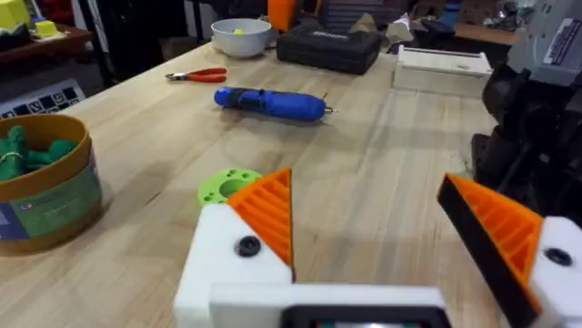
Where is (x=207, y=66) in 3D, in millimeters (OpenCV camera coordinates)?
(-195, -243, 803)

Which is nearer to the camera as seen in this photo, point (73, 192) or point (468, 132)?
point (73, 192)

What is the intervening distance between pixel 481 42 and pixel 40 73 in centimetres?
334.1

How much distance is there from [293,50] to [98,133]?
479 millimetres

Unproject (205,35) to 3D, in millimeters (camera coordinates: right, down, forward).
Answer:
(-697, -1118, 2803)

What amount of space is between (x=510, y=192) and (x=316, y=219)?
0.250 meters

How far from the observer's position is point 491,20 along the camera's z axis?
161.7 cm

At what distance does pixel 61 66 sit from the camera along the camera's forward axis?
10.022 ft

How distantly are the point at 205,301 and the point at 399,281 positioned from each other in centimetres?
26.9

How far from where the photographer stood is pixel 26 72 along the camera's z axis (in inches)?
113.55

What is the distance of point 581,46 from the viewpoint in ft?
1.045

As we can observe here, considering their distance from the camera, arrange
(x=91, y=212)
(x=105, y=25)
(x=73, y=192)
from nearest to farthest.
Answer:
(x=73, y=192), (x=91, y=212), (x=105, y=25)

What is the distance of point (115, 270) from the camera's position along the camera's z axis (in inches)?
13.16

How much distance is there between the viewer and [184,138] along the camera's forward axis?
1.766 feet

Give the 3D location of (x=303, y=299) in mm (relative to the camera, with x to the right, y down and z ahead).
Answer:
(5, 40, 100)

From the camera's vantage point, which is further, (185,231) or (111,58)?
(111,58)

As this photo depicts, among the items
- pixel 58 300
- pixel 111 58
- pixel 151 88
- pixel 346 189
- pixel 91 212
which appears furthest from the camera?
pixel 111 58

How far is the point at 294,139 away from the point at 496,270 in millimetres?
411

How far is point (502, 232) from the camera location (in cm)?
16.4

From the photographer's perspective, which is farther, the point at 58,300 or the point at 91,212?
the point at 91,212

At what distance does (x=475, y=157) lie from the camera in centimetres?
49.9

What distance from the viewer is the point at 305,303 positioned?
0.099 meters

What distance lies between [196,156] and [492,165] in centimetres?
41.6
